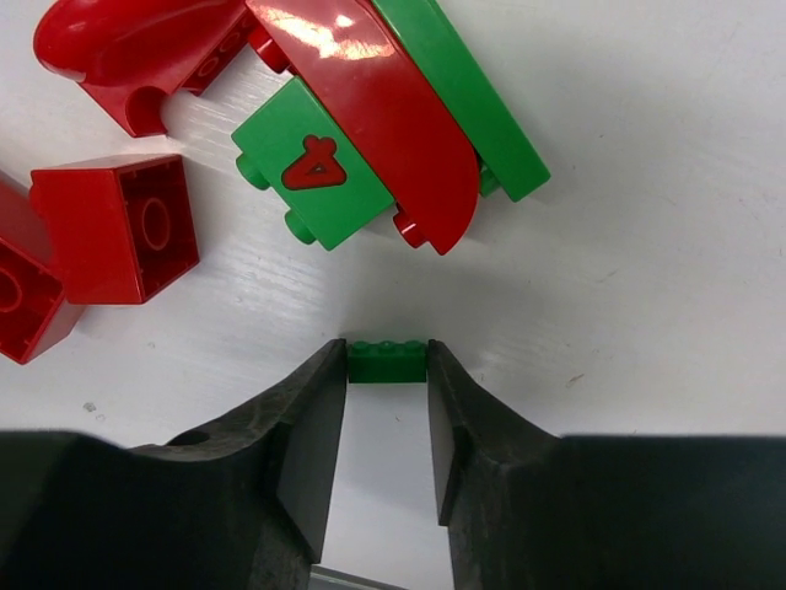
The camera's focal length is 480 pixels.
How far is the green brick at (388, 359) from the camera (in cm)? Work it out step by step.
Physical size ≈ 1.3 cm
Edge pixels: (388, 342), (388, 382)
Size in the image = 382 - 342 = 40 px
Depth = focal length × physical size / size in the image = 480 × 1.3 / 40 = 15.6 cm
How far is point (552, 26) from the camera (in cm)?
11.5
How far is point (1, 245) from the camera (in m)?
0.120
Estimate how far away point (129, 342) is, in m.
0.152
